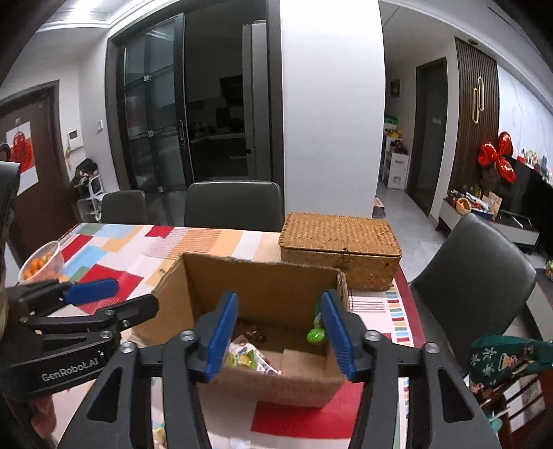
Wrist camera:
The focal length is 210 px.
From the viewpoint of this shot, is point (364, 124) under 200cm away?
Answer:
yes
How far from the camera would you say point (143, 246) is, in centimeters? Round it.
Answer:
About 58cm from the camera.
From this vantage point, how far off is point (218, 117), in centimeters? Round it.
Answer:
About 294cm from the camera.
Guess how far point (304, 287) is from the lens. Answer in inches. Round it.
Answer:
Somewhere near 11in.
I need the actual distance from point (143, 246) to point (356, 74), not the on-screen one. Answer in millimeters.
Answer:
I get 1309mm.
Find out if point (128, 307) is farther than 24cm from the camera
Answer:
no
